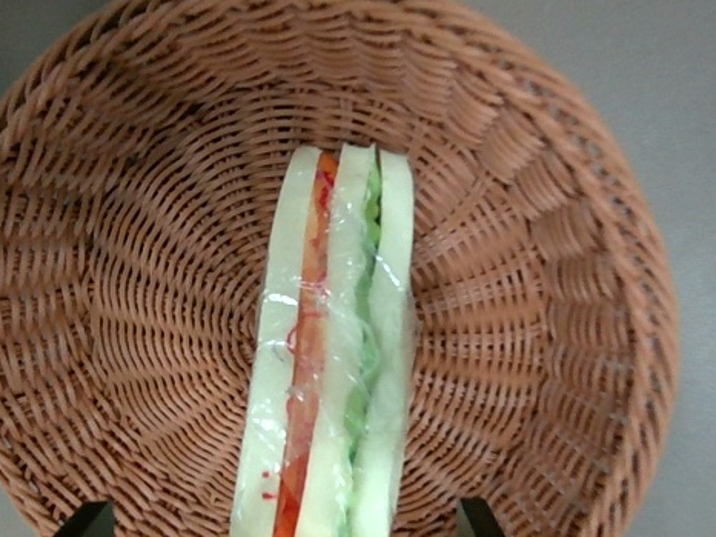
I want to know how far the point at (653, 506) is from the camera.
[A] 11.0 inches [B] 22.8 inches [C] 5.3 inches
[A]
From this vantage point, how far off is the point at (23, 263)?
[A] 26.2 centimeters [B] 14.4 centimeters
[A]
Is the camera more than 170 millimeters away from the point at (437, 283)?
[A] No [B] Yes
[B]
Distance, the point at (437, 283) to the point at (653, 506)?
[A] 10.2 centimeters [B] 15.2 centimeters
[B]
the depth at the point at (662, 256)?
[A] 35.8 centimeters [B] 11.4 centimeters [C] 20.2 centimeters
[C]
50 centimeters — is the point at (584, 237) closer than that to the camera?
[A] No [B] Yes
[B]
